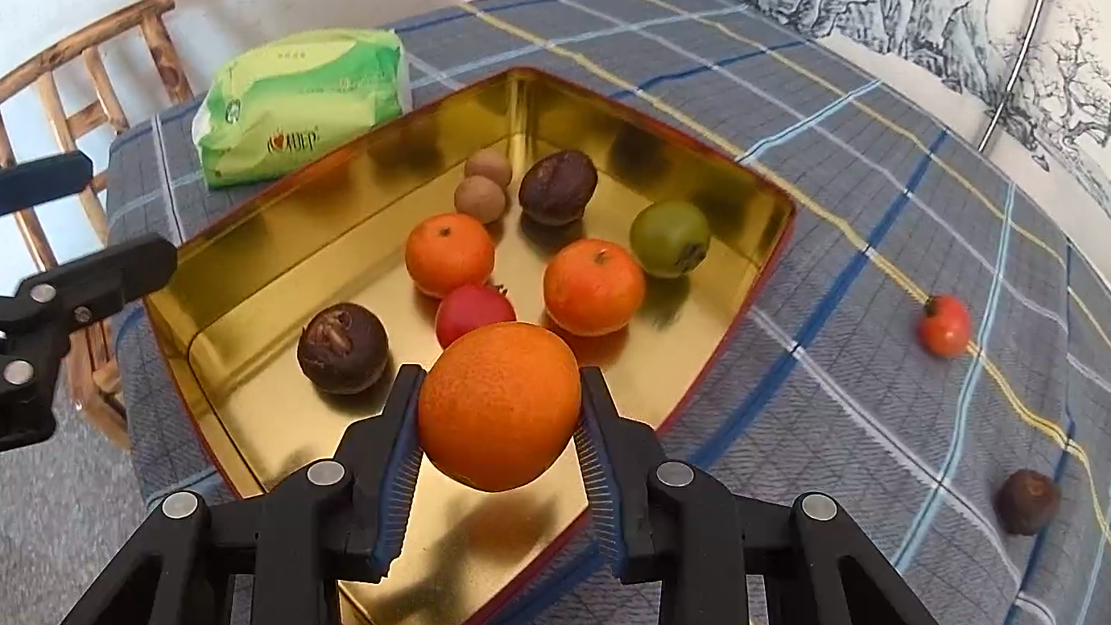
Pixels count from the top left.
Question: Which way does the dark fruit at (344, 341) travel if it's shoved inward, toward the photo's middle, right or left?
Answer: Right.

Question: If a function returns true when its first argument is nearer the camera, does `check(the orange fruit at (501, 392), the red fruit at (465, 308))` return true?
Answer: Yes.

